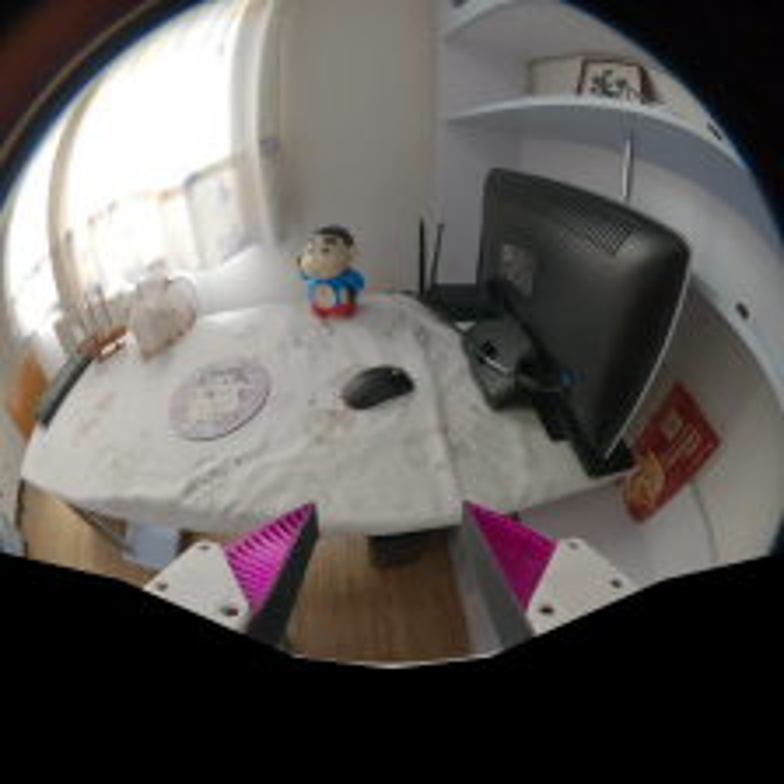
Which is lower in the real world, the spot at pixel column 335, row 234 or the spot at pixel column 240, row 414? spot at pixel column 240, row 414
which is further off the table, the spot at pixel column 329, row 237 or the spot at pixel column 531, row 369 spot at pixel column 329, row 237
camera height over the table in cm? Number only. 38.3
